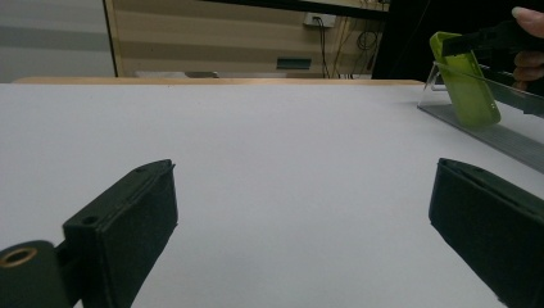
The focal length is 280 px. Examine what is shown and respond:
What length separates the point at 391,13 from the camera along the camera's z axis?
130.1 cm

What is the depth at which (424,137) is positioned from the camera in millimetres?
350

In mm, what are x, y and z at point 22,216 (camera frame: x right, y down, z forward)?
(-154, 38, 170)

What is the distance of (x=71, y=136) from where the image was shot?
0.25 meters

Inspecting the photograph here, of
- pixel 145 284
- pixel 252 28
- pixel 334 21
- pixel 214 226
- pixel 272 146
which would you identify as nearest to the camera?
pixel 145 284

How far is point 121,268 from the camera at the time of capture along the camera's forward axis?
6.1 cm

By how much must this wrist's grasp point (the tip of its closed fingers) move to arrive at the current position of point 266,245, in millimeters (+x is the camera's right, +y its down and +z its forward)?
(-14, 50, 62)

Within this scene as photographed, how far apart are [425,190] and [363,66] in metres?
1.69

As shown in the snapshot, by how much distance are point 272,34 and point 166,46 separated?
1.763 feet

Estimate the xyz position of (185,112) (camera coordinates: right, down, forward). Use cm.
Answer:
(-10.2, -4.9, 32.5)

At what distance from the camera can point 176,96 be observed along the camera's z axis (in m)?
0.36

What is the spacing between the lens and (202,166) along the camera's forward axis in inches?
9.42

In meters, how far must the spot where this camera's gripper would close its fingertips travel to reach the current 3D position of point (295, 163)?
0.15

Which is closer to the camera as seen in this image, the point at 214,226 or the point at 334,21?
the point at 214,226

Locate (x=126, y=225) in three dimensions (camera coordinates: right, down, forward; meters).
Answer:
(-0.033, 0.016, 0.063)

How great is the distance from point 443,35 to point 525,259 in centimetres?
44.8

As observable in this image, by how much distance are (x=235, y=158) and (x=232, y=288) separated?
0.13 meters

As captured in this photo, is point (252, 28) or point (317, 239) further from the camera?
point (252, 28)

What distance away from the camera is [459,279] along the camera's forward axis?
17.2 centimetres

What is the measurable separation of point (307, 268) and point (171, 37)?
1381 mm

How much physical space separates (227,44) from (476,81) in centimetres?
124.3

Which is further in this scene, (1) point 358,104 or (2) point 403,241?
(1) point 358,104

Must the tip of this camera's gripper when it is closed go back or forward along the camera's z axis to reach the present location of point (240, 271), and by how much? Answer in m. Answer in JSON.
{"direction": "forward", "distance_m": 0.044}

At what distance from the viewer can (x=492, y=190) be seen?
0.07m

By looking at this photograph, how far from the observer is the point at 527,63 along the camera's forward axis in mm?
344

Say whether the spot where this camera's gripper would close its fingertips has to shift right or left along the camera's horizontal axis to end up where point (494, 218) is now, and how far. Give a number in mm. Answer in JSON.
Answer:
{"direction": "right", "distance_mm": 47}

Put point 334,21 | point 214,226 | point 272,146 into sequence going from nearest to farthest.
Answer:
point 214,226 → point 272,146 → point 334,21
